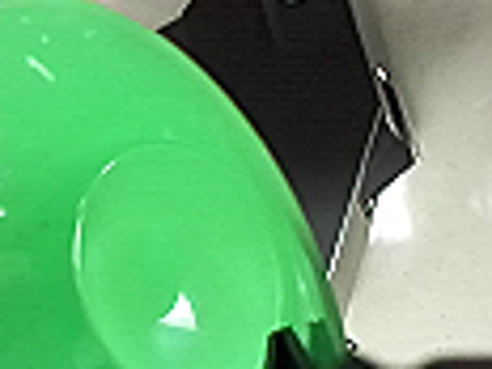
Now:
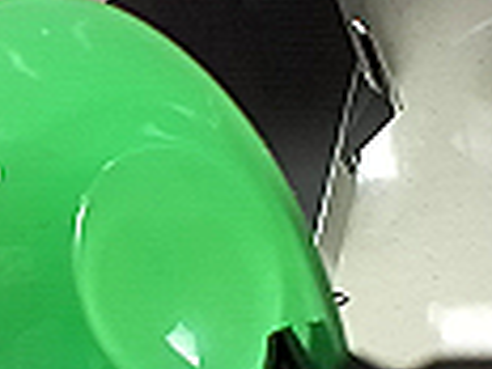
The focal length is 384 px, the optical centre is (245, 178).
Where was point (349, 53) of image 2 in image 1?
[373, 102]
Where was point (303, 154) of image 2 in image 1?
[321, 191]
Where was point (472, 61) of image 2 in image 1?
out of view
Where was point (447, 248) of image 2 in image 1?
[462, 307]
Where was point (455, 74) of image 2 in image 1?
[475, 132]
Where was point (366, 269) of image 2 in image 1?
[376, 322]
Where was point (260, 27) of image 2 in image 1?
[290, 69]
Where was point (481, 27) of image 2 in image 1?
out of view
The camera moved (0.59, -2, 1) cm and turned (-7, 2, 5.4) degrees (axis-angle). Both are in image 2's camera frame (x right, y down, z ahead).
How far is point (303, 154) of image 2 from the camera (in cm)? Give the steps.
Same point in image 1: (321, 191)
Lens distortion: small
Corrected for the turn = (321, 191) rotated by (7, -2, -5.4) degrees = (306, 138)
Shift in y = 138 − 154 = -16 px
Pixels from centre = 138 − 178 = -40 px
Depth = (focal length × move down − pixels from centre × move ahead) ÷ shift = (384 × (-2) − (-40) × 1) ÷ (-16) = (-768 − (-40)) ÷ (-16) = -728 ÷ (-16) = 45.5 cm
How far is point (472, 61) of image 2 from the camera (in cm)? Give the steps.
Same point in image 1: out of view, so can't triangulate
Depth by eye ≈ 64.8 cm
